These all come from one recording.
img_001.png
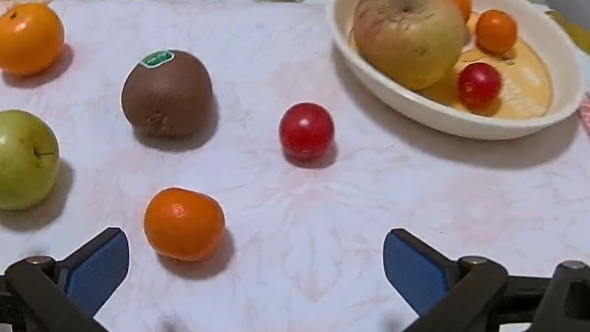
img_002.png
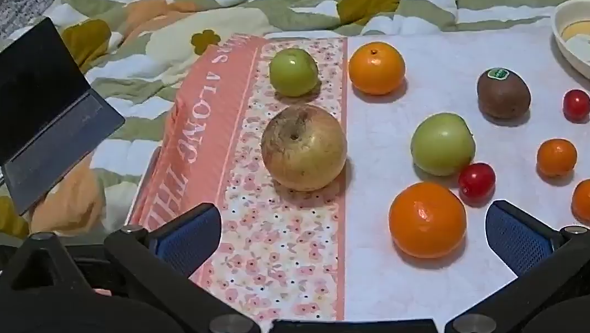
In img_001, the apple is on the left.
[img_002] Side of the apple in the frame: right.
